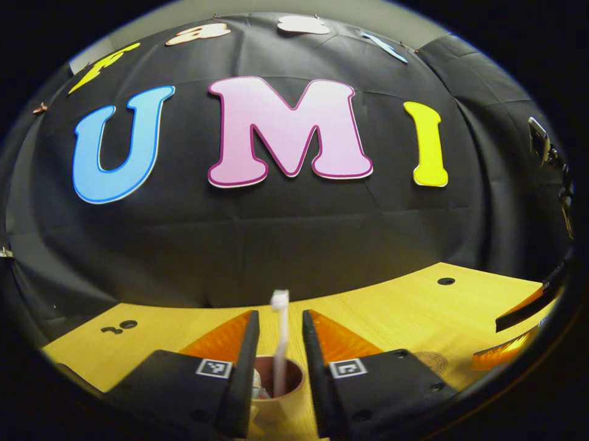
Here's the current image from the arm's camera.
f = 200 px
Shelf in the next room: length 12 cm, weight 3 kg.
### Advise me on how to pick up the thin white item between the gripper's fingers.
Close the fingers gently around its narrow shaft and lift it straight up so it clears the cup's rim.

### Find the distance between the spot at pixel column 171, row 279 and the camera. Answer in m.
0.377 m.

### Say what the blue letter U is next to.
The pink letter M

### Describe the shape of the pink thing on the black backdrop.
It is shaped like a capital letter M.

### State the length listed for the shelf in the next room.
The shelf's listed length is 12 cm.

### How far does the camera sit from the spot at pixel column 246, row 228? Answer in m.
0.393 m.

### From the camera, how far is the wooden desktop @ column 404, row 312? Answer in m.
0.317 m.

